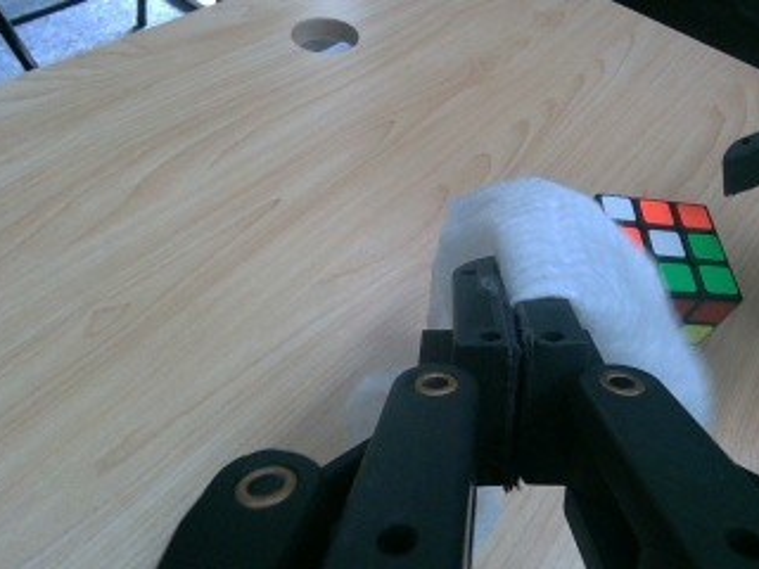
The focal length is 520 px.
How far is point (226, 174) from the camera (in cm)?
29.2
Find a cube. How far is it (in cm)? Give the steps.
Pixel: (670, 226)
Endpoints: (648, 199), (725, 317)
Size in the image = sqrt((725 - 648)**2 + (317 - 199)**2) = 141 px
True size ~ 6.2 cm
Distance from the camera = focal length * true size / size in the image = 520 * 6.2 / 141 = 22.9 cm
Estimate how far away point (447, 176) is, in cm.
31.4
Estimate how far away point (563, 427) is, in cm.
8.0
